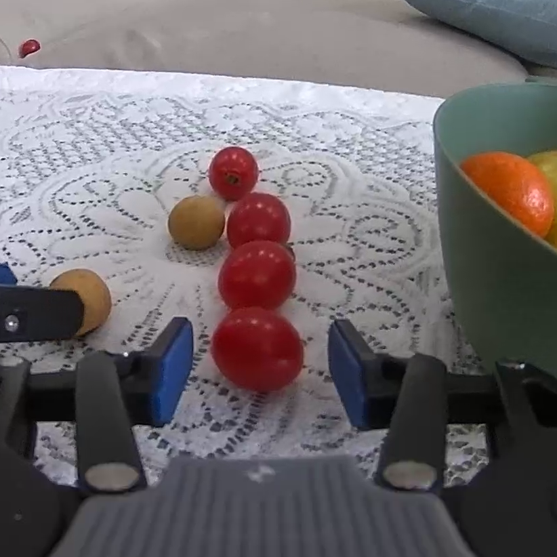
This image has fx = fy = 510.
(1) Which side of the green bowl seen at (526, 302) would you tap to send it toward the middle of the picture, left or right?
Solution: right
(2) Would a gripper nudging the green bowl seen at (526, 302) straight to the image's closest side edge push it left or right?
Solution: right
